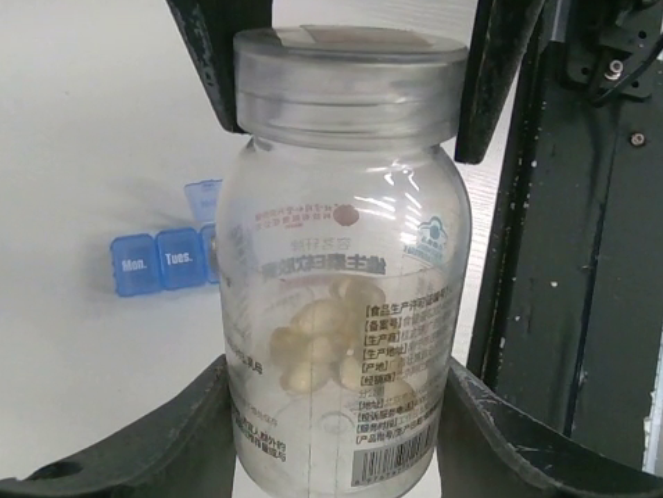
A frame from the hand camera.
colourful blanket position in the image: Colourful blanket not found.
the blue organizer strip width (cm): 2.6
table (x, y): (25, 90)
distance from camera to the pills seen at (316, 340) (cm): 10.0
